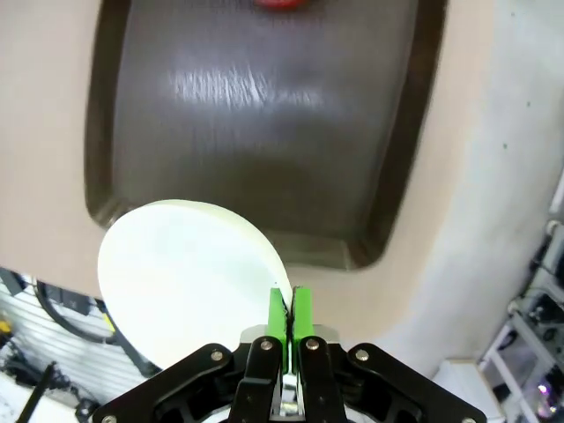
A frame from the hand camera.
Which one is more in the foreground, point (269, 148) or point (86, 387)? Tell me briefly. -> Depth-wise, of point (269, 148) and point (86, 387), the nearer is point (269, 148).
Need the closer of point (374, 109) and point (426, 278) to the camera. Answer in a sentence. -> Checking point (374, 109) against point (426, 278), the one with less depth is point (374, 109).
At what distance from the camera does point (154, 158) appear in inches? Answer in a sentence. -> As far as I can tell, point (154, 158) is 10.8 inches from the camera.
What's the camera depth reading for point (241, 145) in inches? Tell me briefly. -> Point (241, 145) appears at a camera distance of 10.7 inches.
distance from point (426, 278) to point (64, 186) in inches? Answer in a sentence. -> Taking depth into account, point (426, 278) and point (64, 186) are 54.3 inches apart.
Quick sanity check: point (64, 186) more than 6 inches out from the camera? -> yes
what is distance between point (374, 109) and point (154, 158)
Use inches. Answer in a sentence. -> Measured point to point, point (374, 109) and point (154, 158) are 8.0 inches apart.
